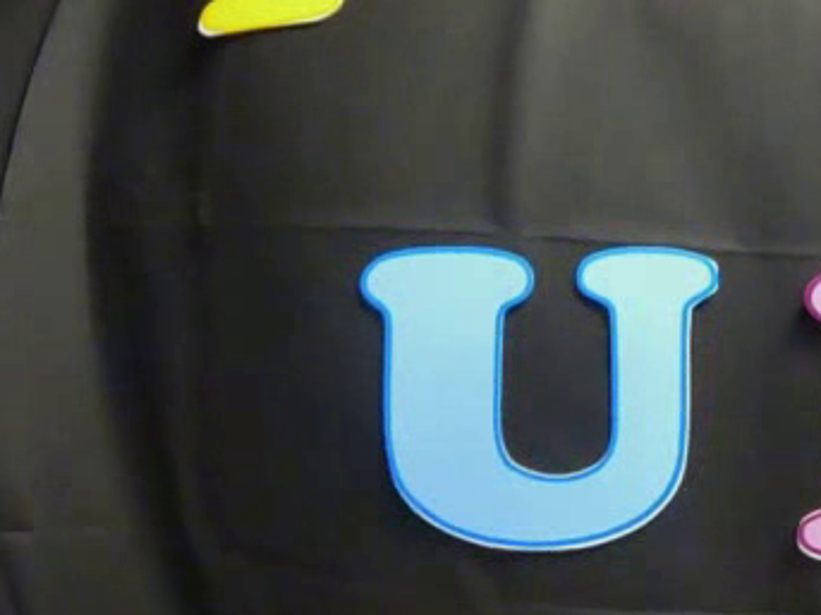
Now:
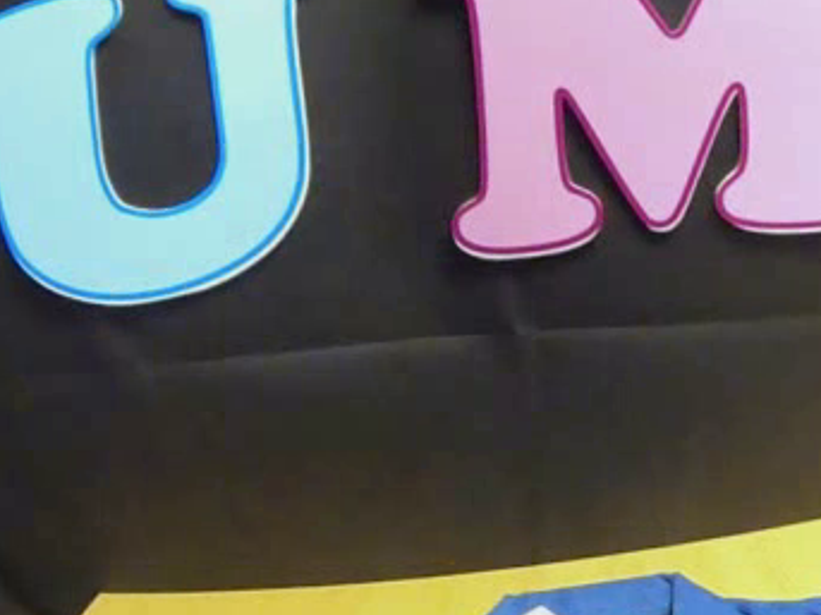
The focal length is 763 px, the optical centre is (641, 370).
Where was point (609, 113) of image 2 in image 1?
out of view
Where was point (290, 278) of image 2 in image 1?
[648, 550]
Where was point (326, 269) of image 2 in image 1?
[679, 546]
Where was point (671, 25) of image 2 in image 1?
out of view
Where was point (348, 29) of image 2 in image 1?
[726, 339]
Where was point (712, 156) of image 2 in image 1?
out of view
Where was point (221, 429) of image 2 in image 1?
out of view
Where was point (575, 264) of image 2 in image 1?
out of view
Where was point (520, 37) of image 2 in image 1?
out of view
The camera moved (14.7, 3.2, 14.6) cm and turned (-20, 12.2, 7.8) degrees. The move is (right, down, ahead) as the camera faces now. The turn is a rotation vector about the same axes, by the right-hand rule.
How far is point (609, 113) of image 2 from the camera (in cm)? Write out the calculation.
Same point in image 1: out of view, so can't triangulate
Estimated depth: about 55.0 cm
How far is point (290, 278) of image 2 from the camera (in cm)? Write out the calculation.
Same point in image 1: (648, 550)
Lens distortion: too large to triangulate
Estimated depth: about 55.6 cm
